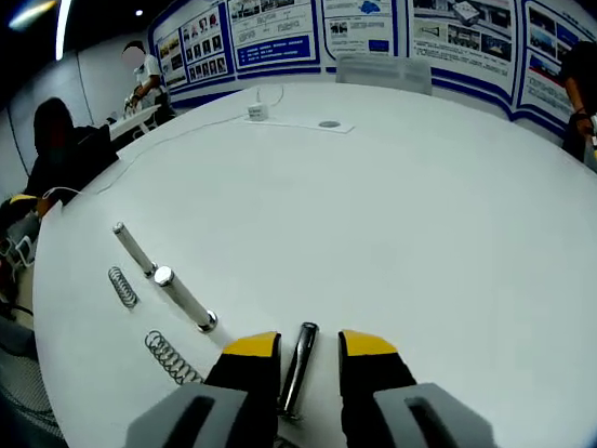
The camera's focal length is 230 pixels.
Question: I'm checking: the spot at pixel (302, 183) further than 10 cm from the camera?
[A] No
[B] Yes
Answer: [B] Yes

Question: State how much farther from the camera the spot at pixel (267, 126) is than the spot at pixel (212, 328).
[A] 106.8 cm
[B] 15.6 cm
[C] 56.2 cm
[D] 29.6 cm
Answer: [D] 29.6 cm

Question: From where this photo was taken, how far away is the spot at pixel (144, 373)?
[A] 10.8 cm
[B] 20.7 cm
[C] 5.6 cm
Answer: [A] 10.8 cm

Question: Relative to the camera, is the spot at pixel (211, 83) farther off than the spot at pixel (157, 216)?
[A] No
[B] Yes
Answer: [B] Yes

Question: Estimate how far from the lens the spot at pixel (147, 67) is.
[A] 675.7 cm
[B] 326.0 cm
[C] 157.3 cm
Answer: [C] 157.3 cm

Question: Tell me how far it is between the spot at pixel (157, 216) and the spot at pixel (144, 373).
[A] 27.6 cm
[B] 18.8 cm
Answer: [B] 18.8 cm

